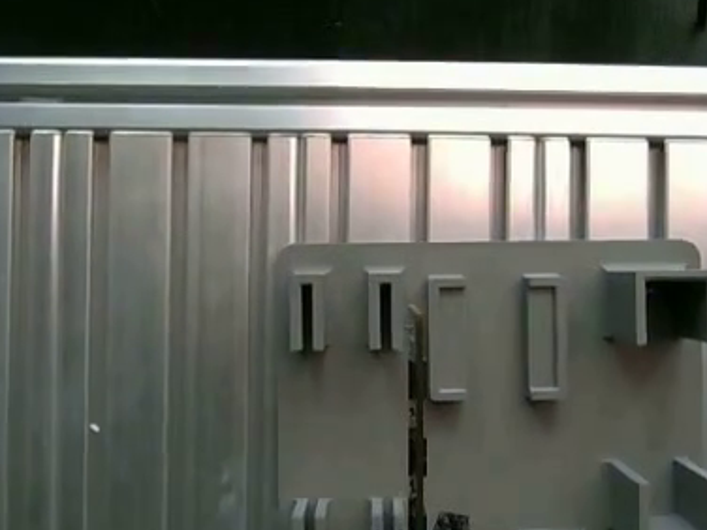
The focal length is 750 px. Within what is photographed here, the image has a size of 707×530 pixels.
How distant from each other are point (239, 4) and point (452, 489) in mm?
1003

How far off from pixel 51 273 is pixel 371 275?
0.526 feet

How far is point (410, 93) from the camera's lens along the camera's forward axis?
1.212 feet

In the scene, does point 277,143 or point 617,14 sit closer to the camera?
point 277,143

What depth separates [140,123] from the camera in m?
0.371

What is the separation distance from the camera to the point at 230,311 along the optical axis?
1.213ft

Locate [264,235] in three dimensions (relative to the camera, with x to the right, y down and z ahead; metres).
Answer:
(-0.044, -0.015, 0.371)

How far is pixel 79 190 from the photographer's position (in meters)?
0.372

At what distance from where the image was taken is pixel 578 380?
0.361 metres

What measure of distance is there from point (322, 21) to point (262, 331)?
915 millimetres

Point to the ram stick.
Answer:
[418,395]

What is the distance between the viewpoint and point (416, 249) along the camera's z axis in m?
0.362

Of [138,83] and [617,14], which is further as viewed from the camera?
[617,14]

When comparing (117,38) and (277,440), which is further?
(117,38)

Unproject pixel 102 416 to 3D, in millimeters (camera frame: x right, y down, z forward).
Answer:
(-124, 75, 370)

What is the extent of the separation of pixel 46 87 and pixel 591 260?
283mm

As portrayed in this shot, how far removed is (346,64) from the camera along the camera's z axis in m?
0.369

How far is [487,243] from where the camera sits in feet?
1.185
